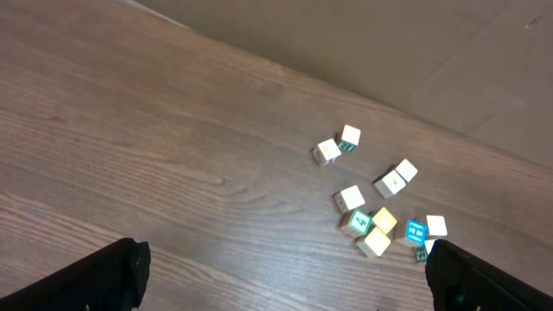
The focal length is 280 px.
Prompt: Looking at the gripper, is the cube at [356, 220] off to its left or its right?
Response: right

Prompt: What is the projected distance from the fingertips to the cube at [356, 220] along the approach direction?
Response: 26 cm

